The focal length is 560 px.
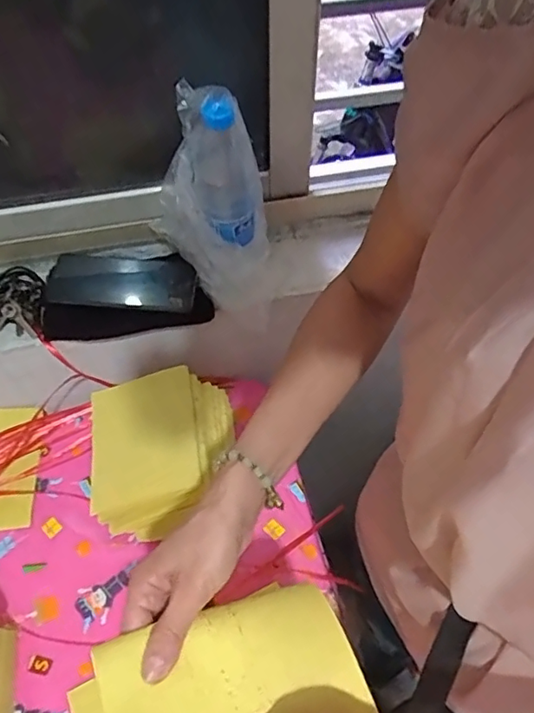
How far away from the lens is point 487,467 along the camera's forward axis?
0.848 feet

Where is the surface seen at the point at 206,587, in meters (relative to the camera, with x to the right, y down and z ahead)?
(-0.039, 0.150, 0.364)

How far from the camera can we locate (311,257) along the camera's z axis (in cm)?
72.8

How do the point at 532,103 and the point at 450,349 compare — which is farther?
the point at 450,349

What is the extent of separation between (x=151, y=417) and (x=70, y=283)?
0.656ft

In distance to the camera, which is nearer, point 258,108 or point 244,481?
point 244,481

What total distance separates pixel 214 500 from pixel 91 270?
0.406 metres

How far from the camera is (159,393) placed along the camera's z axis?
2.070 ft

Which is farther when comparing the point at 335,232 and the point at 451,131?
the point at 335,232

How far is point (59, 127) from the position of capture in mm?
1027

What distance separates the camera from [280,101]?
1.964 ft

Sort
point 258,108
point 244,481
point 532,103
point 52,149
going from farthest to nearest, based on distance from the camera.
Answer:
point 52,149 > point 258,108 > point 244,481 > point 532,103

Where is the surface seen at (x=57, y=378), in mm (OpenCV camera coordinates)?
(-267, 28, 714)

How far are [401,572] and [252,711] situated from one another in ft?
0.570

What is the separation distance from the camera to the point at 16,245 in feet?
2.163

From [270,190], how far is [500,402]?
47.9 cm

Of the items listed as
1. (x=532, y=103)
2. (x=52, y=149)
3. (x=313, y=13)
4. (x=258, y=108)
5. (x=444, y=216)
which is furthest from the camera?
(x=52, y=149)

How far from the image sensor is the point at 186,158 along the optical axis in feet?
1.877

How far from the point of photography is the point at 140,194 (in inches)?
25.71

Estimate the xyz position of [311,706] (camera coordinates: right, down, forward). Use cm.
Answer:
(2.8, 21.8, 34.9)

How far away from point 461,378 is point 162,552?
9.10 inches

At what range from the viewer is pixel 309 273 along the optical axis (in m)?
0.708

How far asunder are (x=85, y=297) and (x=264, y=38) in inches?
13.85
